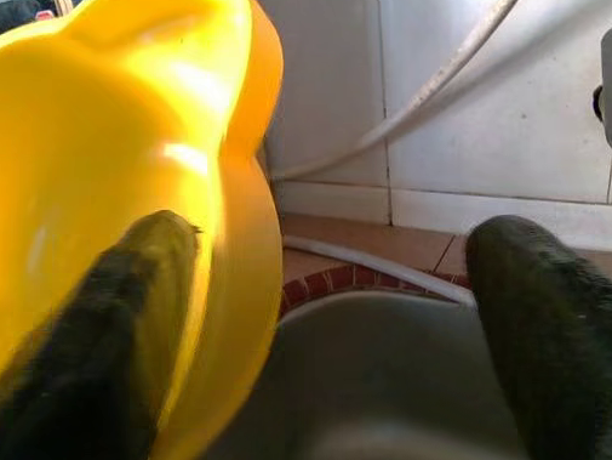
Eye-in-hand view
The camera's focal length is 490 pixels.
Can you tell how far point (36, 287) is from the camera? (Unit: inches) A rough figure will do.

~6 in.

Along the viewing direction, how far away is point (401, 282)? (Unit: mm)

~362 mm.

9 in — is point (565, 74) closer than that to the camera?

No.

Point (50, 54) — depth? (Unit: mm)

~131 mm.

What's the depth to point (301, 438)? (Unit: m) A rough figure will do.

~0.40 m.

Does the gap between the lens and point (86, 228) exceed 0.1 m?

Yes.

